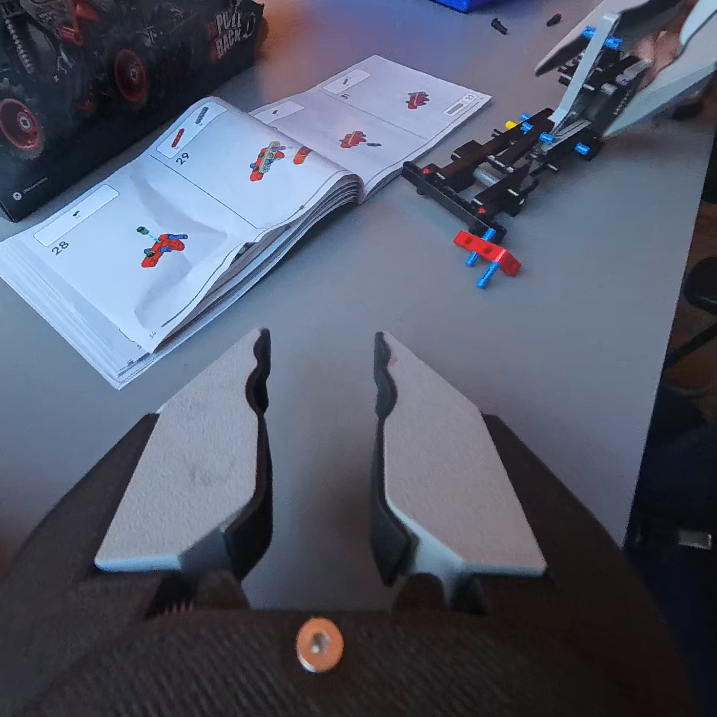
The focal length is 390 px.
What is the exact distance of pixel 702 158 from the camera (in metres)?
0.36

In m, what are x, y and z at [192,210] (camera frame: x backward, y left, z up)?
(-0.235, 0.104, 0.090)

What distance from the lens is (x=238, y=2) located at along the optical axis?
31.2 centimetres

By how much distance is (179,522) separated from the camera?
6.5cm

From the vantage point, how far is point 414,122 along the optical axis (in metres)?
0.34

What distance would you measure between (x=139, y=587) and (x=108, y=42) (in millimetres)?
317

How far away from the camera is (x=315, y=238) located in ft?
0.82

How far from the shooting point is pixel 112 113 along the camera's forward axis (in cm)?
25.6

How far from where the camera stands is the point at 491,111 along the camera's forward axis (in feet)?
1.20

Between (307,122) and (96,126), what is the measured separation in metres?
0.15

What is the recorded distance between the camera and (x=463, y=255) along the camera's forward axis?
259 millimetres

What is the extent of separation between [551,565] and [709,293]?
1.396 ft

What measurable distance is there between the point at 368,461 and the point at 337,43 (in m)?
0.44

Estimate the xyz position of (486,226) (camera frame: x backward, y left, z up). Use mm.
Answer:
(-255, -77, 81)

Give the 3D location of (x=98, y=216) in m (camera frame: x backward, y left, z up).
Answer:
(-0.226, 0.158, 0.085)

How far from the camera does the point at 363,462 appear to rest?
17.6 cm
